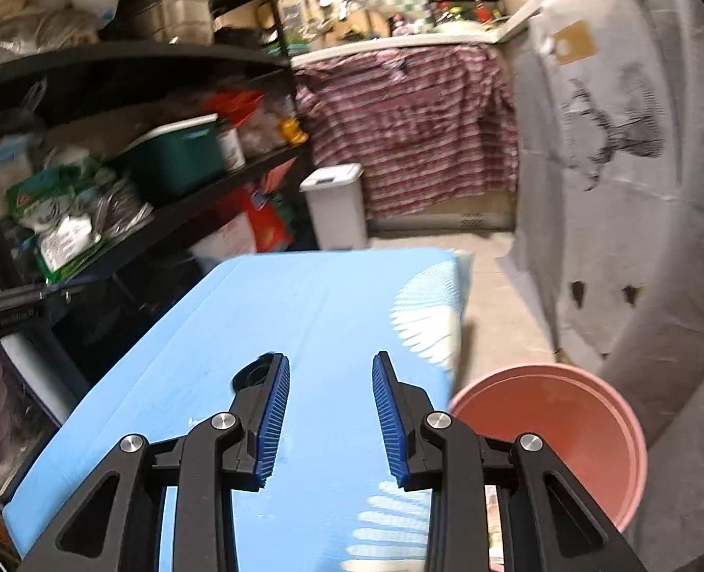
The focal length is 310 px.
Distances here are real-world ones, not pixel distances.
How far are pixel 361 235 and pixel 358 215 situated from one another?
80mm

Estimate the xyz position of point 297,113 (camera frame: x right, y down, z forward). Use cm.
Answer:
(-20.6, -68.2, 109.3)

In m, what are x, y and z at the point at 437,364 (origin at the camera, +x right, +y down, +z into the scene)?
(0.091, 0.082, 0.314)

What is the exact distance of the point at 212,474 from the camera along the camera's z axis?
0.054 metres

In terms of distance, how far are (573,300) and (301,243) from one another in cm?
96.7

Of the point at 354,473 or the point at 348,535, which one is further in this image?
the point at 354,473

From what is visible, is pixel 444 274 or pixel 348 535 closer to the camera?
pixel 348 535

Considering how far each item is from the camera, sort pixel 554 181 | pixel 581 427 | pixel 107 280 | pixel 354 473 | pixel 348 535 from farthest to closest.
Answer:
pixel 554 181, pixel 107 280, pixel 581 427, pixel 354 473, pixel 348 535

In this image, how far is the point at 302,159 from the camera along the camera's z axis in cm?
120.3

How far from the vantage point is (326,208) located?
1.092 m

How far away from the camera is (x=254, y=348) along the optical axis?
38.5 centimetres

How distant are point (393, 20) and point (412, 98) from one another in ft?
2.481

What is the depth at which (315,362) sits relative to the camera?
350 millimetres

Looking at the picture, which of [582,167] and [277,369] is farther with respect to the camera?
[582,167]

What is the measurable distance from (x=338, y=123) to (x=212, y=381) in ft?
3.551

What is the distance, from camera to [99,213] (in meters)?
0.416

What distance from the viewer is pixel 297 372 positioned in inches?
13.39

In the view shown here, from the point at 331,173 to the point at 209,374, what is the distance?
90.5cm

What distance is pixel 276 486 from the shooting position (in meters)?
0.223

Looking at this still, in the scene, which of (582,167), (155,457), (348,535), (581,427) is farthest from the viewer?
(582,167)

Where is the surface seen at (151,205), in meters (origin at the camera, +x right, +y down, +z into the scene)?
(-0.415, -0.170, 0.540)

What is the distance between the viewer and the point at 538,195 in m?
0.764

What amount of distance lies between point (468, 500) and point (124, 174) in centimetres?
77.1
